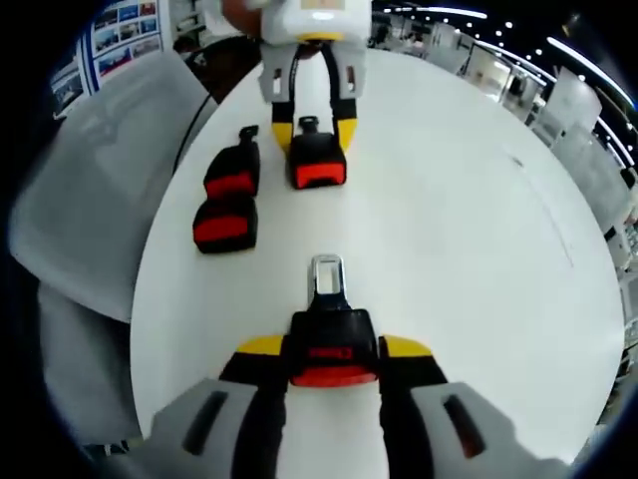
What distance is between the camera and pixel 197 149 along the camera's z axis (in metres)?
0.24

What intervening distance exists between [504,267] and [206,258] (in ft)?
0.93

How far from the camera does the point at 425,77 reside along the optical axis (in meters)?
0.55

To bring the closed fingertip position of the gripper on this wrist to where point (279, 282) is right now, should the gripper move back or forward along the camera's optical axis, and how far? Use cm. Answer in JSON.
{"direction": "forward", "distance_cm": 2.4}

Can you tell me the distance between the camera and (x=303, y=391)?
11.2 cm

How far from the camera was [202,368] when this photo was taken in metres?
0.11

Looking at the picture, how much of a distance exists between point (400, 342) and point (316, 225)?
11.5 cm

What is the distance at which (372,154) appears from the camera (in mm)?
231

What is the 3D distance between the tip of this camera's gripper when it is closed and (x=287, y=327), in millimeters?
31

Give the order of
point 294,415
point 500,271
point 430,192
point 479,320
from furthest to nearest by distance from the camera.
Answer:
point 430,192 > point 500,271 > point 479,320 > point 294,415

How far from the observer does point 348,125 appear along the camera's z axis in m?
0.19

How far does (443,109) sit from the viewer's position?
0.35 m

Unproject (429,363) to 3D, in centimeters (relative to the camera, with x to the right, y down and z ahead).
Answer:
(4.4, 5.0, 7.1)

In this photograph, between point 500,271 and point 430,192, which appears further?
point 430,192

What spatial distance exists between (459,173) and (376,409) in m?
0.28

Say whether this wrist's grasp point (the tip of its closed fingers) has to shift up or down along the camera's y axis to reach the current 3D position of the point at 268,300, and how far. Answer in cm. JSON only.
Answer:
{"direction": "up", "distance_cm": 2.2}

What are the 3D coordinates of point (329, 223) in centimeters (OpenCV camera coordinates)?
(0.3, -1.8, 17.7)

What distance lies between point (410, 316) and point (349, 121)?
0.18 m

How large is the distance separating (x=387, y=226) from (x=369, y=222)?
16mm

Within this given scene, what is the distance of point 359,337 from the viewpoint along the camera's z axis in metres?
0.11

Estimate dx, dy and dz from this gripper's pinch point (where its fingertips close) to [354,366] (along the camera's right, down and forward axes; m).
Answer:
(0.011, 0.003, -0.028)

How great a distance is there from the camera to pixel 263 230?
173 mm

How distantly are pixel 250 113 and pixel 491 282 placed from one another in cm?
41.5

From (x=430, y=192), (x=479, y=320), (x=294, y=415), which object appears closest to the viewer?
(x=294, y=415)

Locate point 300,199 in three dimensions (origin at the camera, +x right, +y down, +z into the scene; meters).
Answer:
(-0.023, -0.042, 0.190)

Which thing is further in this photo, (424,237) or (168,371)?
(424,237)
